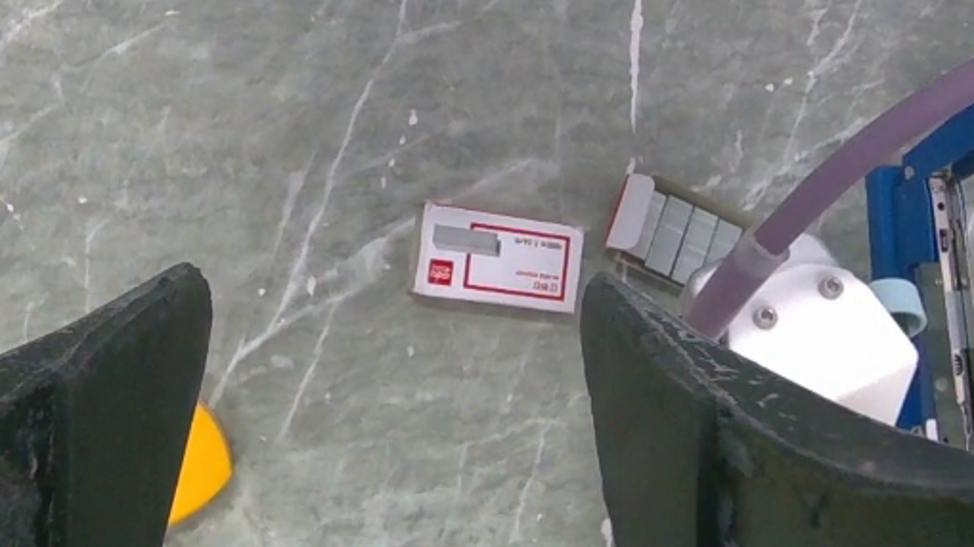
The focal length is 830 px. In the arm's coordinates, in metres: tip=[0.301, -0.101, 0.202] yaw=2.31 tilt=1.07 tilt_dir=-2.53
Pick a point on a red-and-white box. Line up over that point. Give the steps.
Red-and-white box: pixel (498, 259)
Spot straight below the gripper: (309, 306)
Gap right in the picture ~ 0.076 m
Gap up in the picture ~ 0.020 m
Picture right, in the arm's axes = (cos(yaw), sin(yaw)) = (cos(2.31), sin(2.31)) = (-0.674, 0.739)
Picture up, in the arm's axes = (-sin(yaw), cos(yaw)) = (-0.739, -0.674)
Move = gap right * picture right + gap up * picture up = 0.076 * (-0.674, 0.739) + 0.020 * (-0.739, -0.674) = (-0.066, 0.043) m
Goal = tip + move = (0.301, -0.101) + (-0.066, 0.043) = (0.235, -0.058) m
Distance to move = sqrt((-0.066)**2 + 0.043**2) = 0.079 m
Lined up before the move (within 0.02 m)? 0.079 >= 0.02, so no
